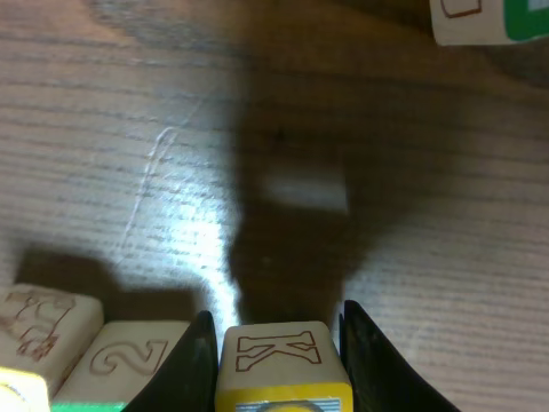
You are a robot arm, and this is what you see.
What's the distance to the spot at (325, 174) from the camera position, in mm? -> 96 millimeters
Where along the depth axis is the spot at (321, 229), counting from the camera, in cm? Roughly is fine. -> 10 centimeters
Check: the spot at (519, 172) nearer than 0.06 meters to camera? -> no
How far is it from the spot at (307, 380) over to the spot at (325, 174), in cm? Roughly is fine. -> 5 centimeters
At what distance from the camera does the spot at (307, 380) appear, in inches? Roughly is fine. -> 3 inches
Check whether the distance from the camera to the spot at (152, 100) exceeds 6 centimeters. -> yes
